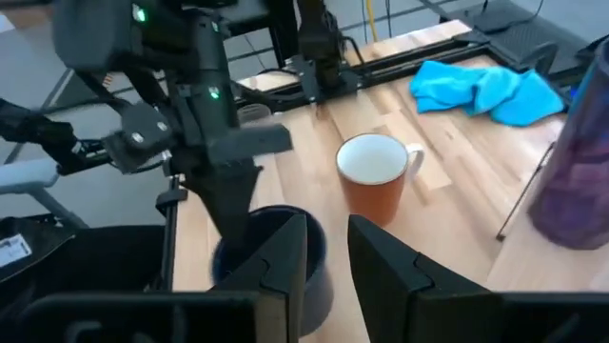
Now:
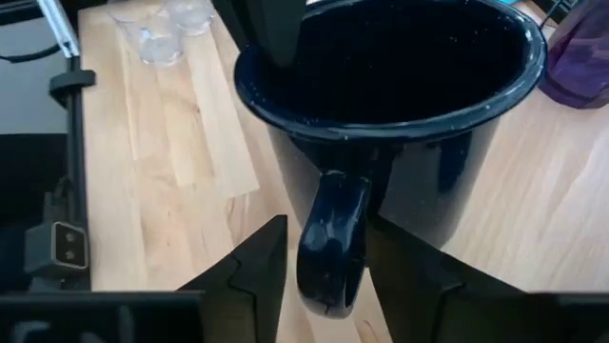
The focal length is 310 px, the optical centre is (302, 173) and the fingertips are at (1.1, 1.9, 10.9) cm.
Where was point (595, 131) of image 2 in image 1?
[593, 268]
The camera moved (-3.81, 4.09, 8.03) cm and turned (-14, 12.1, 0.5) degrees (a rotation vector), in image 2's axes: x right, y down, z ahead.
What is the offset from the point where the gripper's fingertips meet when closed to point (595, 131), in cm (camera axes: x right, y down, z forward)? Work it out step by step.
In image 1: (593, 268)
Lens distortion: small
Without the rotation = (593, 268) rotated by (14, -12.1, -0.5) degrees = (482, 180)
Parallax in x = 482 − 595 = -113 px
Pixels from centre = 482 − 302 = 180 px
Depth = (focal length × move right − pixels from centre × move ahead) / parallax = (310 × (-3.81) − 180 × 8.03) / (-113) = (-1181.1 − 1445.4) / (-113) = -2626.5 / (-113) = 23.2 cm
Right of the camera ≈ 22.2 cm
Down from the camera ≈ -3.2 cm
From the fingertips = (right, down, depth) − fingertips = (22.2, -3.2, 23.2) − (1.1, 1.9, 10.9) = (21.1, -5.1, 12.3) cm
Between the fingers? no
